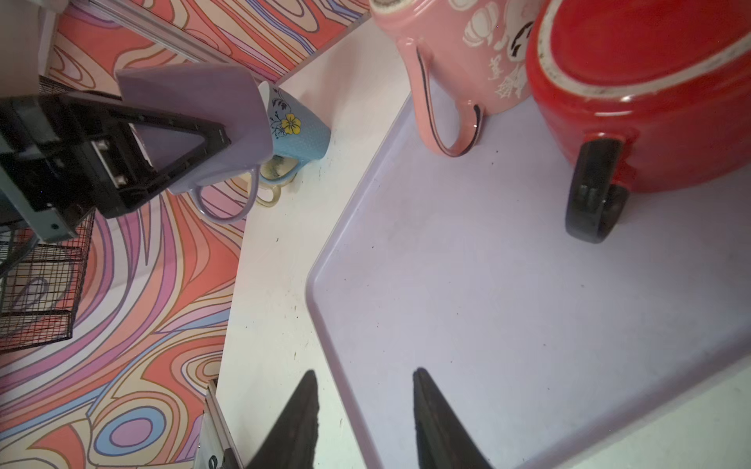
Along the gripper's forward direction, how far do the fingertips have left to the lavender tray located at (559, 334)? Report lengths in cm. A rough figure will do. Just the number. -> 6
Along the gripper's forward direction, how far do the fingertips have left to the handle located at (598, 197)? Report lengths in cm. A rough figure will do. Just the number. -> 4
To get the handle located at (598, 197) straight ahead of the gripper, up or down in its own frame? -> up
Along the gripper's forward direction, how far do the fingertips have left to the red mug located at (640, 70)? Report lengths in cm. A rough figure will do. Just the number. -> 4
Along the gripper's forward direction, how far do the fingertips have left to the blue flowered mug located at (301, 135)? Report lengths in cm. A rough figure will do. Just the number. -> 32
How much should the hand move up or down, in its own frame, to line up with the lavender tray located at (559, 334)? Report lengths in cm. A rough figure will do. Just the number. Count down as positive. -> 4
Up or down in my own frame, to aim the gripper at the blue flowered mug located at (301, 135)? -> up
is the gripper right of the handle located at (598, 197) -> no
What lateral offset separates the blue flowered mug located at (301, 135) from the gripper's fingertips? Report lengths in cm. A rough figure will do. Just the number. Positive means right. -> -8
